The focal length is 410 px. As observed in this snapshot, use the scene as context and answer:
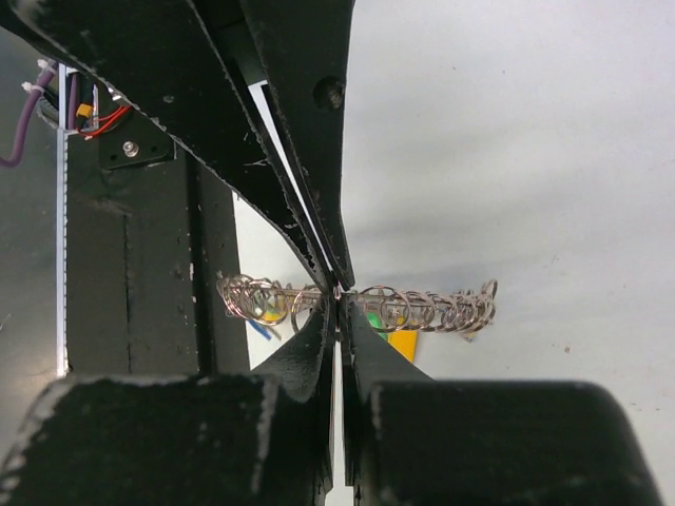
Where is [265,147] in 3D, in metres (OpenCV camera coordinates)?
(-0.021, -0.029, 0.111)

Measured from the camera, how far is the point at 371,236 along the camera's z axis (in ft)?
1.16

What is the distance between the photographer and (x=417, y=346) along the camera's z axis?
331mm

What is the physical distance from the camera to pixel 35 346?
1.192 feet

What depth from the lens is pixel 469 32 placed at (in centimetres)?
38.3

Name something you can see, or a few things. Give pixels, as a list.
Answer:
- keyring (432, 308)

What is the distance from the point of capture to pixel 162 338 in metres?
0.35

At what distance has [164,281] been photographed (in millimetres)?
359

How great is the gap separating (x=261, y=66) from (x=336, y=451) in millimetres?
87

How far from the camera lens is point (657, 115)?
350mm

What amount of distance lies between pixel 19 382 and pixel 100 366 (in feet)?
0.26

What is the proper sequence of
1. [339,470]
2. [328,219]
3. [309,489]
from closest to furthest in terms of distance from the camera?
1. [309,489]
2. [339,470]
3. [328,219]

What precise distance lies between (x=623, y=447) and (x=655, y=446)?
0.36m

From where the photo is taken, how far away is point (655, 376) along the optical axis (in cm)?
31.0

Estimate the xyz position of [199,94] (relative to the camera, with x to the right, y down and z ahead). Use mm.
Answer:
(-32, -36, 92)

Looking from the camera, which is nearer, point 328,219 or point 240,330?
point 328,219

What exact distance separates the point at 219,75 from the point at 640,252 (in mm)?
361

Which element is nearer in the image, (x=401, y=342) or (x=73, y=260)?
(x=401, y=342)
